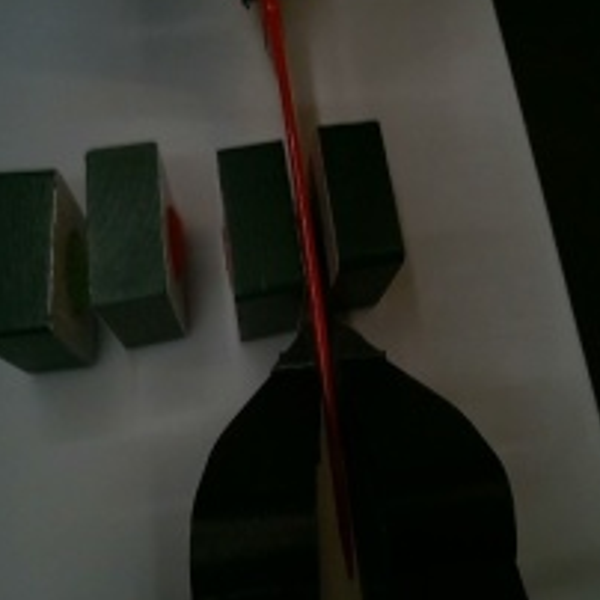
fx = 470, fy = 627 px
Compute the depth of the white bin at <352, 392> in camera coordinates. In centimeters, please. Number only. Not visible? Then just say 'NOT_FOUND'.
NOT_FOUND
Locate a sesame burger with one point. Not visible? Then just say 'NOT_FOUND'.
NOT_FOUND
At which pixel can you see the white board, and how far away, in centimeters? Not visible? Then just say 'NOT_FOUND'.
<114, 479>, 14.6 cm
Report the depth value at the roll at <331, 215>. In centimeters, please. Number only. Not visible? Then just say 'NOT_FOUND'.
NOT_FOUND
